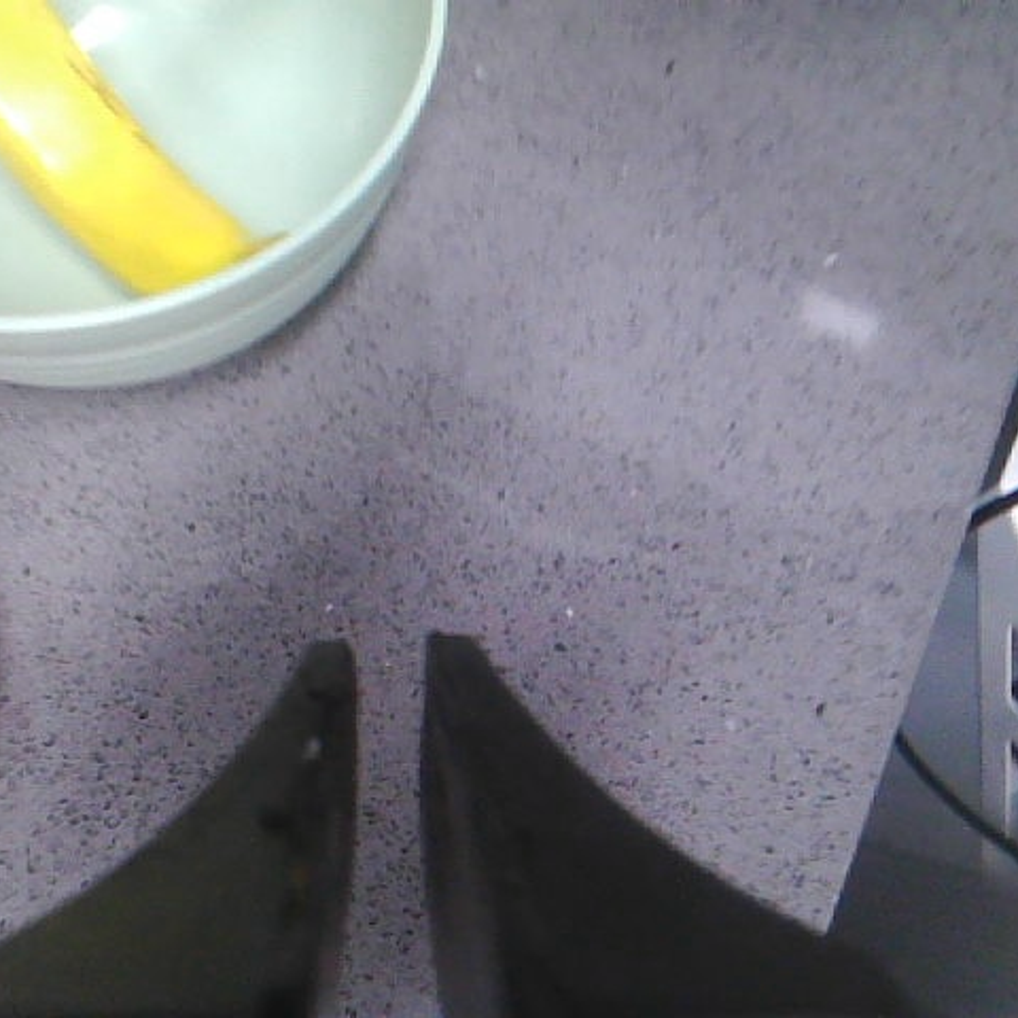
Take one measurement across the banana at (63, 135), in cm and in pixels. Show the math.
Real size ≈ 3.9 cm
Edge pixels: (17, 180), (112, 90)
Size in pixels = sqrt((112 - 17)^2 + (180 - 90)^2) = 131 px
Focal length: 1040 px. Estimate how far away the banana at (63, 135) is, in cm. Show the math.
Distance from the camera = focal length * real size / size in pixels = 1040 * 3.9 / 131 = 31.0 cm
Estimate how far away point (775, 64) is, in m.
0.384
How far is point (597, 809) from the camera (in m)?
0.078
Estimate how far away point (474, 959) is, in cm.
5.6
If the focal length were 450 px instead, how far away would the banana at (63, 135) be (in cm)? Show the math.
Distance from the camera = focal length * real size / size in pixels = 450 * 3.9 / 131 = 13.4 cm
